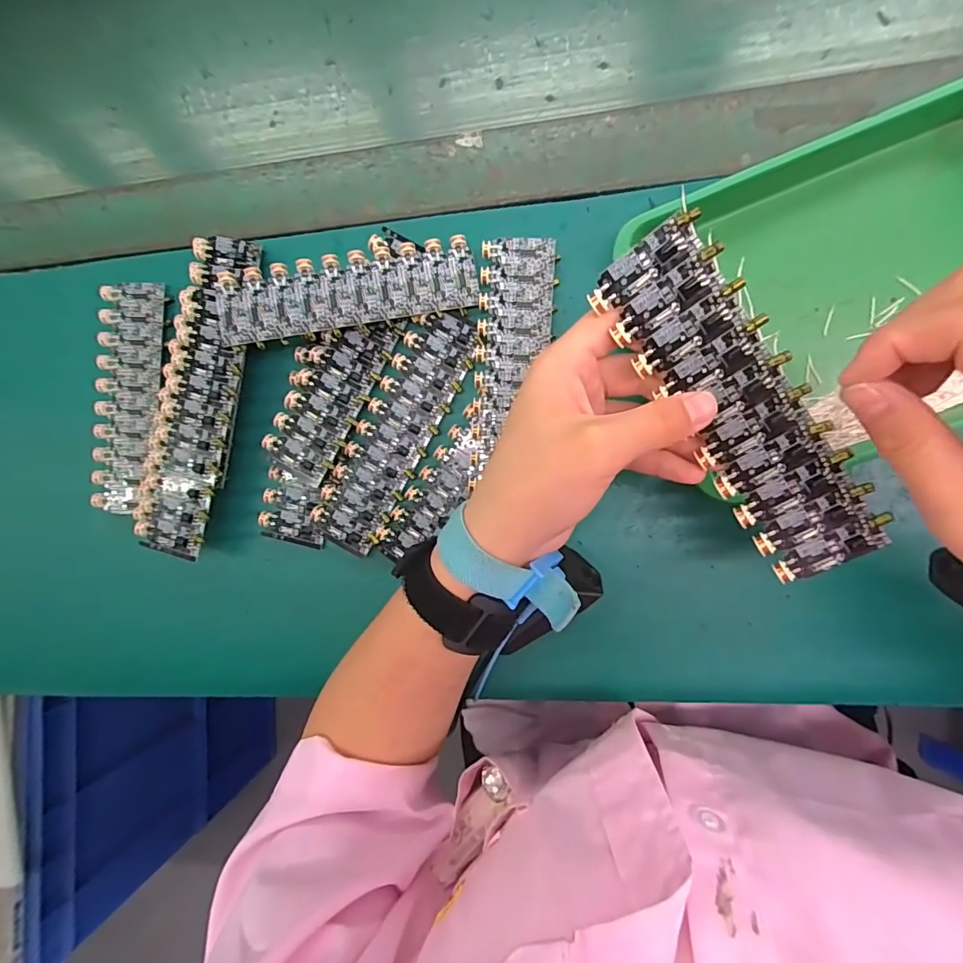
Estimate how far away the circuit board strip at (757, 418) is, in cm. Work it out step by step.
Edges: (638, 243), (846, 562)
Real span ≈ 15.2 cm
Span in pixels = √((846 - 638)² + (562 - 243)²) = 381 px
Focal length ≈ 490 px
Distance from the camera = focal length · real span / span in pixels = 490 · 15.2 / 381 = 19.5 cm
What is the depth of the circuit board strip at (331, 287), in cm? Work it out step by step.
Edges: (216, 309), (475, 263)
Real span ≈ 15.8 cm
Span in pixels = √((475 - 216)² + (309 - 263)²) = 263 px
Distance from the camera = focal length · real span / span in pixels = 490 · 15.8 / 263 = 29.4 cm
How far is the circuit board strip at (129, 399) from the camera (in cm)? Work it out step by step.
Edges: (133, 283), (119, 515)
Real span ≈ 15.7 cm
Span in pixels = √((133 - 119)² + (515 - 283)²) = 232 px
Distance from the camera = focal length · real span / span in pixels = 490 · 15.7 / 232 = 33.2 cm
